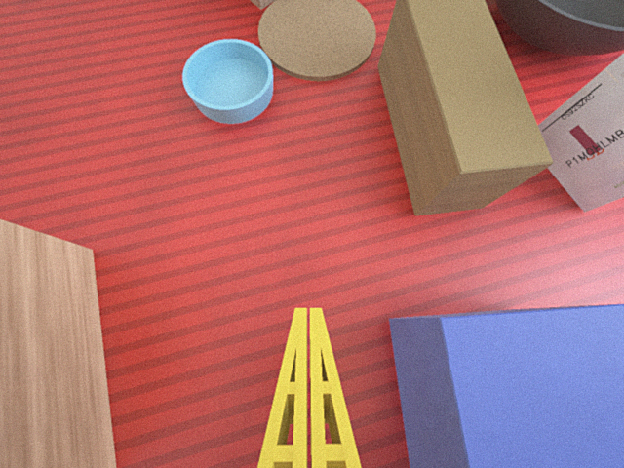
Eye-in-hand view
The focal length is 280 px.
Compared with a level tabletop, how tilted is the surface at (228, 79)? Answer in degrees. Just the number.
0
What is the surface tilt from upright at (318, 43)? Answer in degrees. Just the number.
90
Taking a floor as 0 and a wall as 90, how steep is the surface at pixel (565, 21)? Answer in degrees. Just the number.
79
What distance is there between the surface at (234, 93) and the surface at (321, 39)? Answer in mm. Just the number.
80
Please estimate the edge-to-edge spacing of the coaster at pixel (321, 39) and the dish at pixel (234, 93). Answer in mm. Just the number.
8
